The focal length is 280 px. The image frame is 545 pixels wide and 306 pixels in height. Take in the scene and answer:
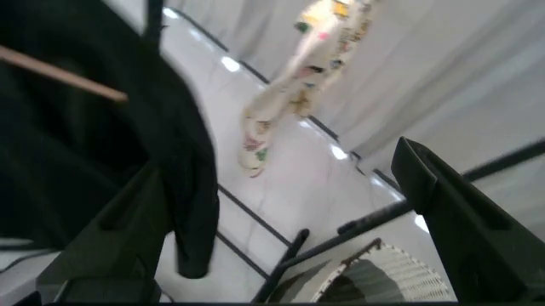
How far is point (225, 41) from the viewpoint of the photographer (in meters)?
1.53

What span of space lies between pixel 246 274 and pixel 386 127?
3.080ft

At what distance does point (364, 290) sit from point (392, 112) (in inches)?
31.13

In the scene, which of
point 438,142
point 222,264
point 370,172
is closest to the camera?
point 222,264

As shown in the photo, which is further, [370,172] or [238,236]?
[370,172]

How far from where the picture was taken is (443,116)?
3.783 ft

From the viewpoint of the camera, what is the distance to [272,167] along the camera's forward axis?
1.34 meters

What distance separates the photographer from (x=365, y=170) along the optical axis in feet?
5.03

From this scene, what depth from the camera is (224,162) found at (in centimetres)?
124.4

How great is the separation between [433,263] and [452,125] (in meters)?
0.77

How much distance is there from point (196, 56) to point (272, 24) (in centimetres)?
44.4

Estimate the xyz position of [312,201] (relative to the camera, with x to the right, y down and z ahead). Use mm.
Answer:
(203, 235, 1333)

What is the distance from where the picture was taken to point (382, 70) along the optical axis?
123.1 centimetres

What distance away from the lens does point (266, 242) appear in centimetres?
113.8

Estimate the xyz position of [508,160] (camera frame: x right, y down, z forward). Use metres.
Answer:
(0.386, 0.011, 0.439)

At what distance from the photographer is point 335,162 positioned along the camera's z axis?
151.3cm

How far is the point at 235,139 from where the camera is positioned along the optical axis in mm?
1329

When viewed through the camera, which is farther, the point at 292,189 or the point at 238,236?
the point at 292,189

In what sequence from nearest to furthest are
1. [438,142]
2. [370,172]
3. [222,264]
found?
[222,264] → [438,142] → [370,172]

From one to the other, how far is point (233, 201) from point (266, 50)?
0.83 meters

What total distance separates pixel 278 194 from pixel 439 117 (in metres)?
0.77

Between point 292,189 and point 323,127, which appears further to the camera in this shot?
point 323,127

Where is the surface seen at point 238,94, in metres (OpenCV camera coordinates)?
(-0.171, -0.313, 1.471)
